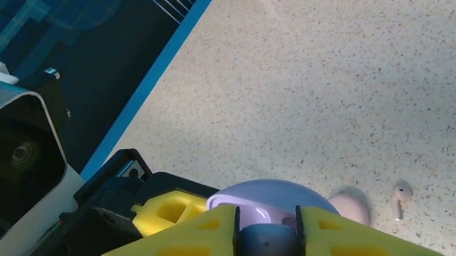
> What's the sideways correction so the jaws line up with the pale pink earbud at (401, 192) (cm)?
Right by 12.3 cm
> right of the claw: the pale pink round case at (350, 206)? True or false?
True
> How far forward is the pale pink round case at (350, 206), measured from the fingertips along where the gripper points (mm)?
Approx. 181 mm
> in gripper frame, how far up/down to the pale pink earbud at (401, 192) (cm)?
Down by 14.8 cm
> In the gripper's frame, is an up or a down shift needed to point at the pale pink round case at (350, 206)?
Down
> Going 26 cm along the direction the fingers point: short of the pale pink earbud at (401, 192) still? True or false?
False
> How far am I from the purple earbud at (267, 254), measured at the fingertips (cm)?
Approx. 1.4 cm
